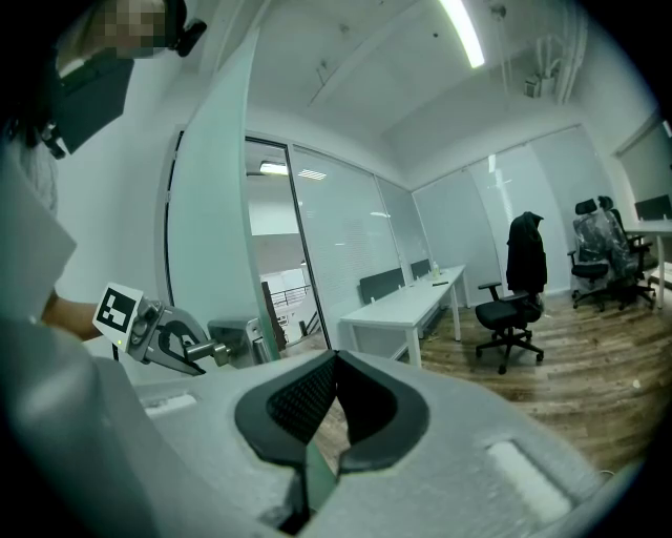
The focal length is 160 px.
Tell me which of the point at x=352, y=128 and the white desk at x=404, y=310 is more distant from the lens. point at x=352, y=128
distance from camera to the point at x=404, y=232 (m)? No need to be exact. 2.1
Of the point at x=416, y=324 and the point at x=480, y=228, which has the smaller depth? point at x=416, y=324
Let me know the depth of the point at x=260, y=173. (Unit: m) No need to be exact. 2.6
Is the point at x=438, y=298 further back in the scene than the point at x=435, y=251? no
What is the direct line distance between the white desk at x=404, y=310 and the point at x=260, y=173 (m)? No need to be exact. 3.3
